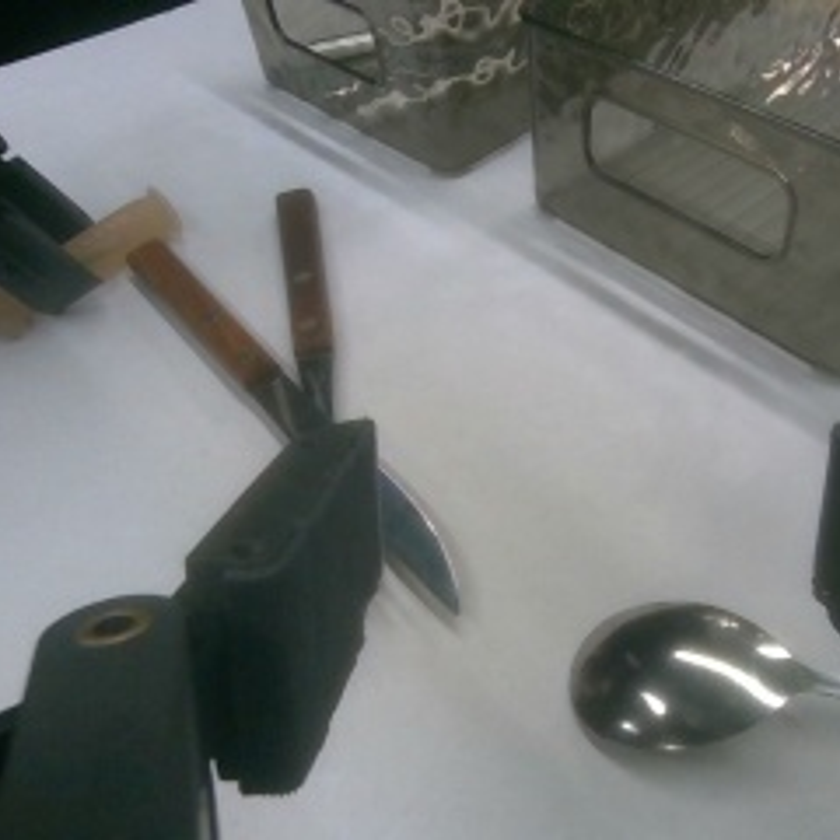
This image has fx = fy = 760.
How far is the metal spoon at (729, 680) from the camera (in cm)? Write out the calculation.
Actual size ≈ 2.9 cm
Endpoints: (714, 608), (740, 731)
Size in pixels = √((740 - 714)² + (731 - 608)²) = 126 px
Depth = focal length × actual size / size in pixels = 760 × 2.9 / 126 = 17.5 cm
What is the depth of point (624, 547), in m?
0.209
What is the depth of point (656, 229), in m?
0.268
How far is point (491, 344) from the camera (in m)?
0.264
